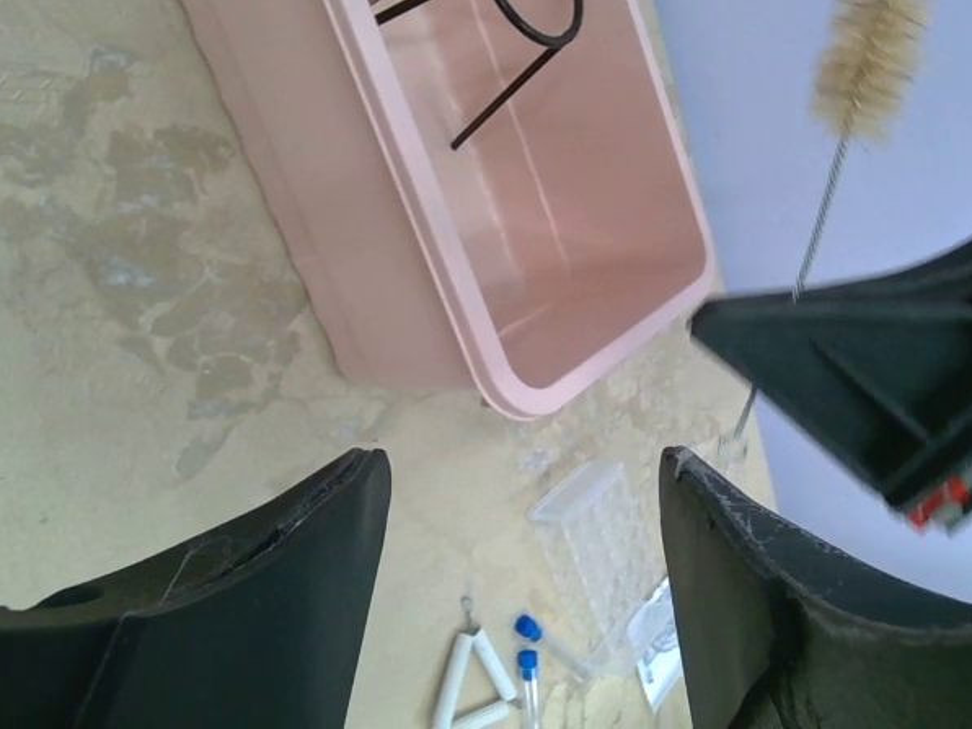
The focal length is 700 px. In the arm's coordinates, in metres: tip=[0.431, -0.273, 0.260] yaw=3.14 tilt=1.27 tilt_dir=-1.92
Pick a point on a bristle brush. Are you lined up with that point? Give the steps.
Bristle brush: pixel (866, 67)
Going straight down, the gripper lands at: (128, 503)
Error right in the picture ≈ 0.066 m
Error up in the picture ≈ 0.105 m
Picture right, in the arm's axes = (cos(yaw), sin(yaw)) = (cos(3.14), sin(3.14)) = (-1.000, 0.002)
Picture up, in the arm's axes = (-sin(yaw), cos(yaw)) = (-0.002, -1.000)
Move = error right × picture right + error up × picture up = 0.066 × (-1.000, 0.002) + 0.105 × (-0.002, -1.000) = (-0.066, -0.105) m
New position = tip + move = (0.431, -0.273) + (-0.066, -0.105) = (0.365, -0.378) m
Length of the move = √((-0.066)² + (-0.105)²) = 0.124 m
Lined up (within 0.02 m)? 0.124 ≥ 0.02, so no
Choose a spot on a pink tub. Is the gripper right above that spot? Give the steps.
Pink tub: pixel (503, 256)
Going straight down, the gripper lands at: (128, 503)
Error right in the picture ≈ 0.211 m
Error up in the picture ≈ 0.180 m
Picture right, in the arm's axes = (cos(yaw), sin(yaw)) = (cos(3.14), sin(3.14)) = (-1.000, 0.002)
Picture up, in the arm's axes = (-sin(yaw), cos(yaw)) = (-0.002, -1.000)
Move = error right × picture right + error up × picture up = 0.211 × (-1.000, 0.002) + 0.180 × (-0.002, -1.000) = (-0.211, -0.180) m
New position = tip + move = (0.431, -0.273) + (-0.211, -0.180) = (0.220, -0.453) m
Length of the move = √((-0.211)² + (-0.180)²) = 0.277 m
Lined up (within 0.02 m)? 0.277 ≥ 0.02, so no
